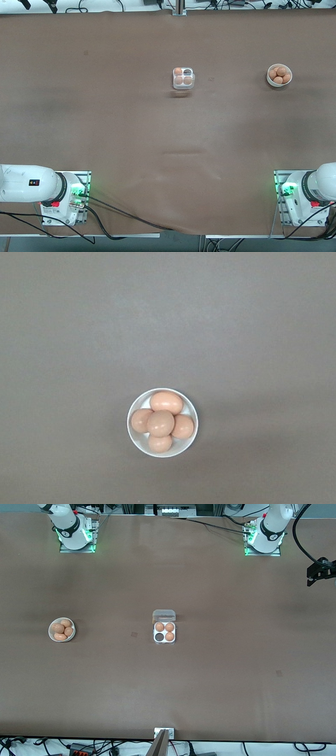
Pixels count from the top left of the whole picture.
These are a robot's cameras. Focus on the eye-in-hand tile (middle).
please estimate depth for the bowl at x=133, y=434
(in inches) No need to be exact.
22 inches.
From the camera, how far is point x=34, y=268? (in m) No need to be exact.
0.60 meters.
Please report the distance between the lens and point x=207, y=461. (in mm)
599 millimeters.
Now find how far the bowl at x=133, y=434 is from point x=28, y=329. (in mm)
263 millimeters.
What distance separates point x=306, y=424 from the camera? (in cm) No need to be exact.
58 centimeters.
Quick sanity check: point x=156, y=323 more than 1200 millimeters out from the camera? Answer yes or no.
No.
